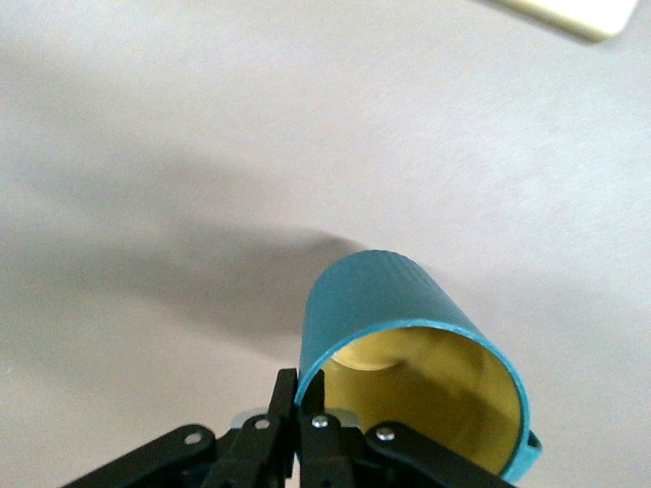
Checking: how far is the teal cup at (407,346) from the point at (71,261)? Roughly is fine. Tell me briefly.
Roughly 0.24 metres.
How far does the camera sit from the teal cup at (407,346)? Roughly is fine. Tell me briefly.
Approximately 0.22 metres.
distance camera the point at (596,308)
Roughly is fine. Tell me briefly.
Maybe 0.28 metres.
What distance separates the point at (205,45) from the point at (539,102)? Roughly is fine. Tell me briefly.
Just about 0.21 metres.
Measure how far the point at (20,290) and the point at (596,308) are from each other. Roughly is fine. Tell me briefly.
About 0.41 metres apart.
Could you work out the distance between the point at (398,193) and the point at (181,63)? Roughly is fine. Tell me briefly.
I get 0.16 metres.
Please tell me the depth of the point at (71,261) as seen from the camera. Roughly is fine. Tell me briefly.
0.28 metres or so.
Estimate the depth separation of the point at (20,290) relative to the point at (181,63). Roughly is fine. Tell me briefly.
0.04 metres farther.
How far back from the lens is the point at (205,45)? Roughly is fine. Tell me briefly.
0.24 metres or so.
